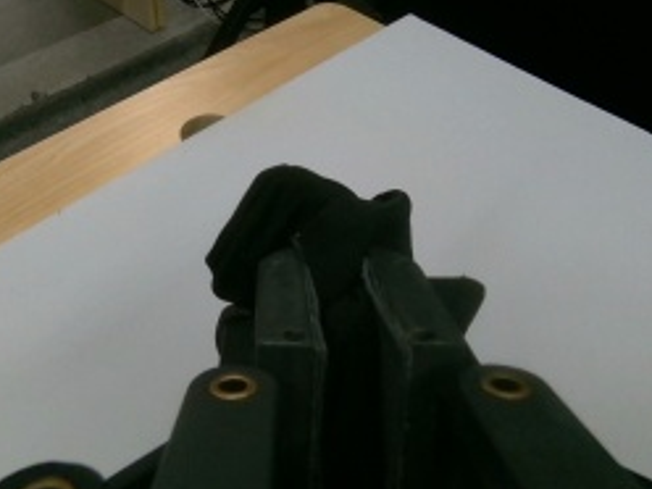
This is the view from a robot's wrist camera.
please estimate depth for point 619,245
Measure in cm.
40.8cm.
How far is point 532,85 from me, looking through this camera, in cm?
52.5cm.
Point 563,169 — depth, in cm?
45.5cm.
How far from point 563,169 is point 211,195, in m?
0.269m.
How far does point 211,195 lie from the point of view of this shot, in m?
0.396m.
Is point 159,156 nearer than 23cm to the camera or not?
No.
